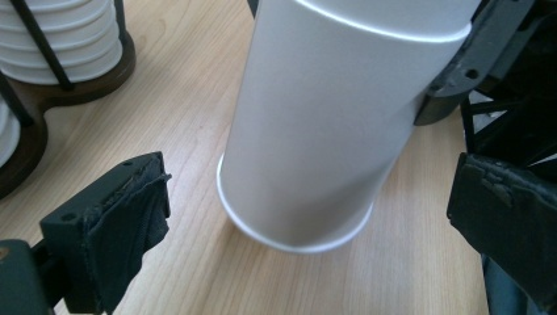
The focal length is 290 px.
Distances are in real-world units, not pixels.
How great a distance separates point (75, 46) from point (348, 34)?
19.6 cm

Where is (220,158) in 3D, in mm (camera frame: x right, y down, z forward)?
(-46, 0, 223)

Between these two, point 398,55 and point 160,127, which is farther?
point 160,127

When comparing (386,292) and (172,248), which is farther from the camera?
(386,292)

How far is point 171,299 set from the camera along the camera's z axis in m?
0.17

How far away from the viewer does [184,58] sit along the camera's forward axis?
10.62 inches

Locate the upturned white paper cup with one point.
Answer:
(329, 125)

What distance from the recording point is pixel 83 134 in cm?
20.4

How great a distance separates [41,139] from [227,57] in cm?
17.1

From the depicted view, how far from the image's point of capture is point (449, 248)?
0.23 metres

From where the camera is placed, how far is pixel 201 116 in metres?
0.24

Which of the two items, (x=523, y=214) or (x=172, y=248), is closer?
(x=523, y=214)

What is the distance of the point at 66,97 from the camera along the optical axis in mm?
206

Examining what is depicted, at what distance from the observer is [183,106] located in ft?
0.79

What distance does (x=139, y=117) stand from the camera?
0.22 meters

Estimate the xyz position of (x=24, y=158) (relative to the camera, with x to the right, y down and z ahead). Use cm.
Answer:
(-15.8, 0.0, 17.5)

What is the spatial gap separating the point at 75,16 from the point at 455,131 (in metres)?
0.36

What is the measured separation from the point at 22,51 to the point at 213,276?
7.34 inches
